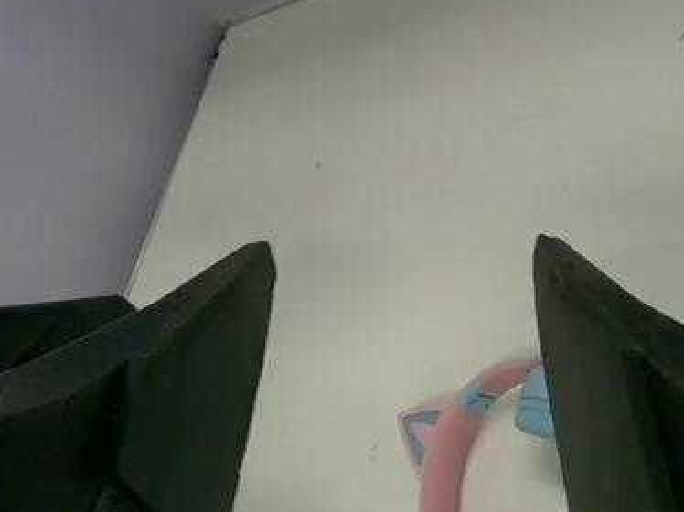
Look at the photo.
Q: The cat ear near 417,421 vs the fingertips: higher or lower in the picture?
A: Lower
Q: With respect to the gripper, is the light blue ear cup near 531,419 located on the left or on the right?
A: Right
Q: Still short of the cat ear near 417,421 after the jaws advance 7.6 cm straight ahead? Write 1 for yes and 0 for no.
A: 1
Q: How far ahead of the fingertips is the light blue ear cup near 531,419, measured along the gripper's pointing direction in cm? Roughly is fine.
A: 6 cm
